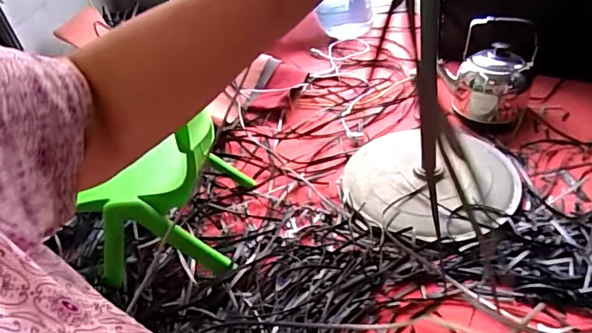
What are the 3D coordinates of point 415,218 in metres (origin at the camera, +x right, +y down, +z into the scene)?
(0.275, 0.120, 1.098)

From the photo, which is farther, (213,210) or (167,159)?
(213,210)

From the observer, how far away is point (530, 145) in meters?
1.32

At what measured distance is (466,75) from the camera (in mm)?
1402

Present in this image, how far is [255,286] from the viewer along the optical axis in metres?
1.05

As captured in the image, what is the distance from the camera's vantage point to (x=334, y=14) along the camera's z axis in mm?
2138

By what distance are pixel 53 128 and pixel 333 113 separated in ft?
4.34

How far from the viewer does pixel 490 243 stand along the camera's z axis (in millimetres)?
1053

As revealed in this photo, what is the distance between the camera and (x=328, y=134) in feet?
4.91

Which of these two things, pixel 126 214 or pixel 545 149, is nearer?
pixel 126 214

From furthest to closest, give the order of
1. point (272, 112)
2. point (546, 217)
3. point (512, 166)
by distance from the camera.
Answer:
point (272, 112) → point (512, 166) → point (546, 217)

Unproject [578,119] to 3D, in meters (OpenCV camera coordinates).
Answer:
(0.837, -0.138, 1.409)

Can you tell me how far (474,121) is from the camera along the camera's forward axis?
1417 mm

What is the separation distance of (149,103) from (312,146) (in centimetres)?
110.6

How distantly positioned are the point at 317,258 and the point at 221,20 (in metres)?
0.81

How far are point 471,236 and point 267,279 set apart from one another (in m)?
0.47

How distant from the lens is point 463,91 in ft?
4.79

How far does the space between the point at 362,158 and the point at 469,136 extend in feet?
1.00

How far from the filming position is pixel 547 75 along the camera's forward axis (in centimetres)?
159.2

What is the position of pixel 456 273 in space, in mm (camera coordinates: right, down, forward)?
(341, 229, 1015)

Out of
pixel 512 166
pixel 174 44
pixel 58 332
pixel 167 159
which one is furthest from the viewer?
pixel 512 166

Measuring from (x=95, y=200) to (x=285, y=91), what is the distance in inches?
33.47

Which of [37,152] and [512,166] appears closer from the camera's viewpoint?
[37,152]
